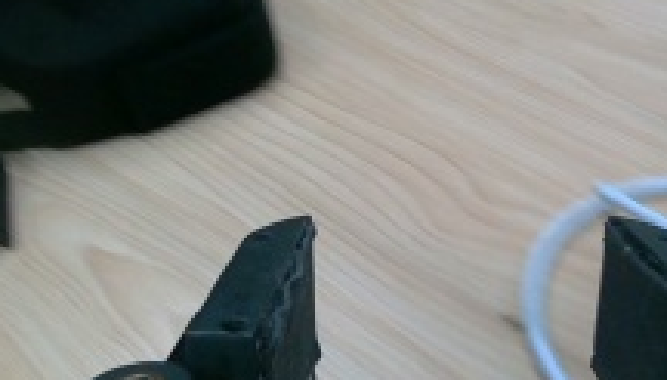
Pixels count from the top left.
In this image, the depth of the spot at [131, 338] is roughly 24 cm.
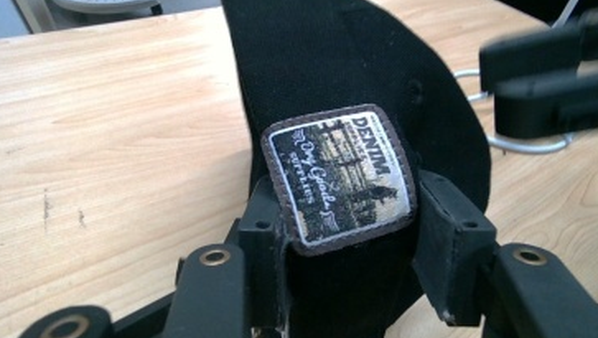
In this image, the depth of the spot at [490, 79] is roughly 16 cm.
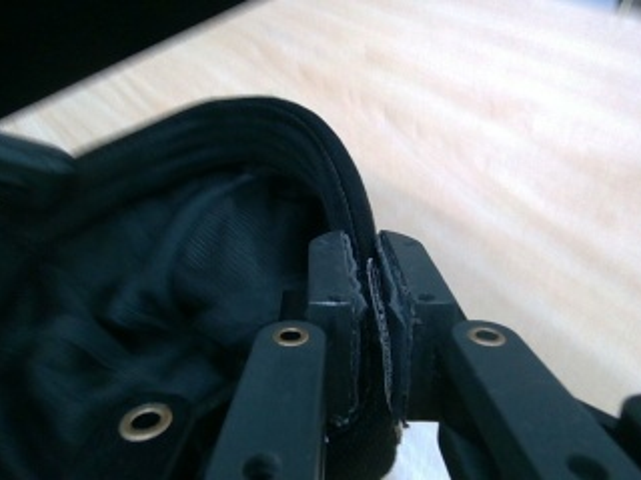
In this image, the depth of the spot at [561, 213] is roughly 24 cm.
